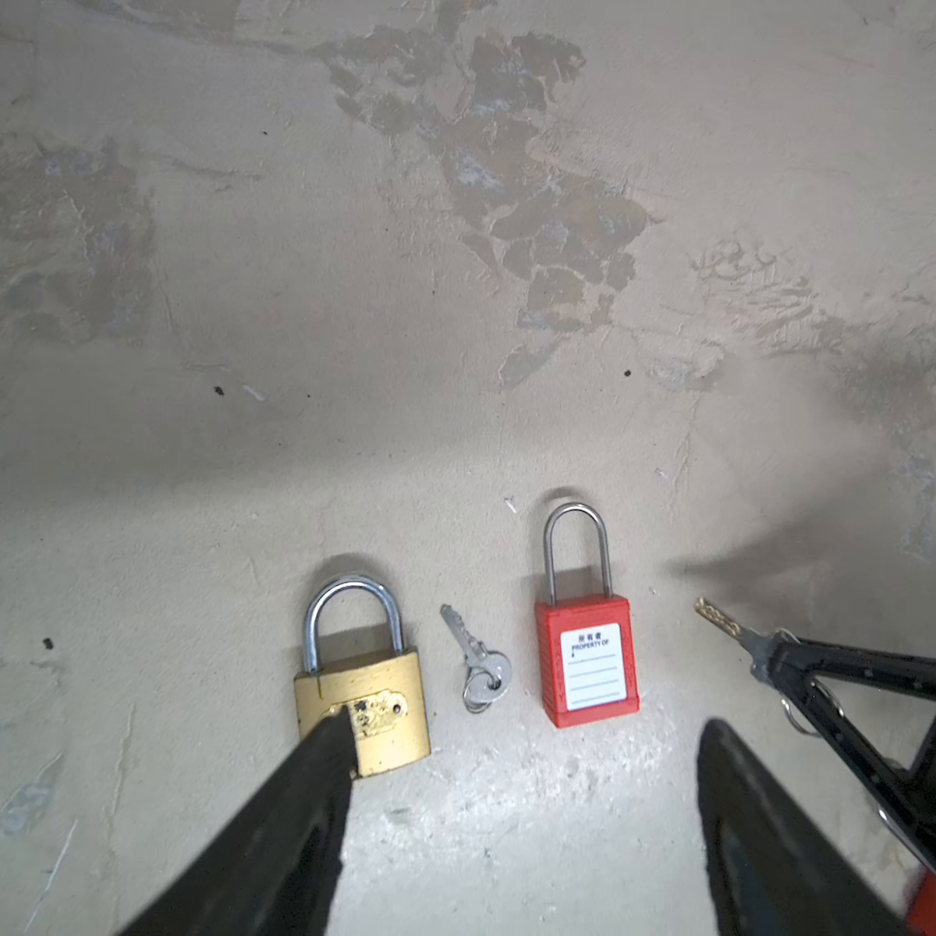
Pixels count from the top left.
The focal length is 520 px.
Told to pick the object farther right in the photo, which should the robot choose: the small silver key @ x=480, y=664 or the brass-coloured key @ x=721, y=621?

The brass-coloured key.

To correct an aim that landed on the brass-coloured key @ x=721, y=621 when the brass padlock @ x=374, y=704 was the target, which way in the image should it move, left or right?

Left.

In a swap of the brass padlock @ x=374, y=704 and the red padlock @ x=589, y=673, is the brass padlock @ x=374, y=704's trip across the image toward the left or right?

Right.

